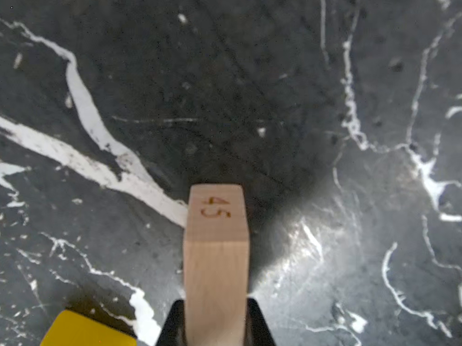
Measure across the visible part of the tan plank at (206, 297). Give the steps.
Physical span ≈ 1.3 cm
Opposite edges: (185, 297), (246, 297)
Apparent span = 246 - 185 = 61 px
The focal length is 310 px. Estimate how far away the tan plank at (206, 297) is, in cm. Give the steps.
Depth = focal length × physical span / apparent span = 310 × 1.3 / 61 = 6.6 cm
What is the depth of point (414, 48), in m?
0.073
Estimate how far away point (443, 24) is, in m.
0.071
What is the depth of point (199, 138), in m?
0.086
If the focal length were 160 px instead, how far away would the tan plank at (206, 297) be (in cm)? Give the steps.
Depth = focal length × physical span / apparent span = 160 × 1.3 / 61 = 3.4 cm
